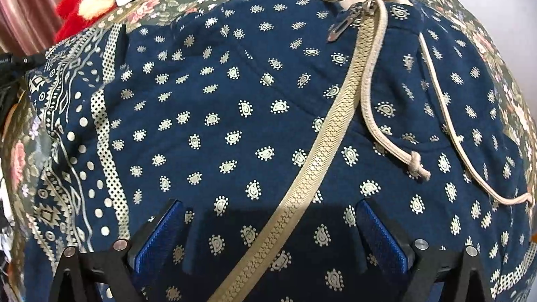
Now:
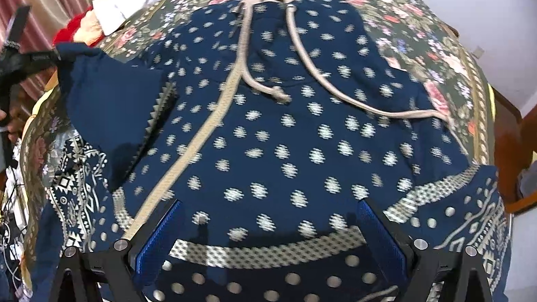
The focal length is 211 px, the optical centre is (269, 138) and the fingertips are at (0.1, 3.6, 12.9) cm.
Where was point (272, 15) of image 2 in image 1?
[414, 29]
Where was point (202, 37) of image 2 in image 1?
[272, 25]
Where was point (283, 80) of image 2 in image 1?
[419, 141]
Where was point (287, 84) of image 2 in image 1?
[423, 148]
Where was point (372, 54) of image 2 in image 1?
[497, 118]
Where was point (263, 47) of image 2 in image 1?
[400, 77]
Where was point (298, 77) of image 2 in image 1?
[434, 137]
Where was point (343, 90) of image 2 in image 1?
[474, 165]
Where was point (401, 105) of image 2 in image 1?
[512, 189]
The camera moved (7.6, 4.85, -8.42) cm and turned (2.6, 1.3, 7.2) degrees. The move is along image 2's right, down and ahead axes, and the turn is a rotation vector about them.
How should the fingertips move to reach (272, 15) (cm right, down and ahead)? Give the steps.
In image 1: (414, 29)
Lens distortion: too large to triangulate
Depth by eye ≈ 18.7 cm
Right of the camera ≈ 0.3 cm
Down from the camera ≈ -12.4 cm
Offset = (right, down, depth) - fingertips = (0.3, -12.4, 18.7) - (0.1, 3.6, 12.9) = (0.2, -16.0, 5.8) cm
Between the fingers? no
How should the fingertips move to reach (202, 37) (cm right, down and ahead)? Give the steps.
In image 1: (272, 25)
Lens distortion: too large to triangulate
Depth by eye ≈ 24.7 cm
Right of the camera ≈ -8.8 cm
Down from the camera ≈ -13.4 cm
Offset = (right, down, depth) - fingertips = (-8.8, -13.4, 24.7) - (0.1, 3.6, 12.9) = (-8.9, -17.0, 11.8) cm
Between the fingers? no
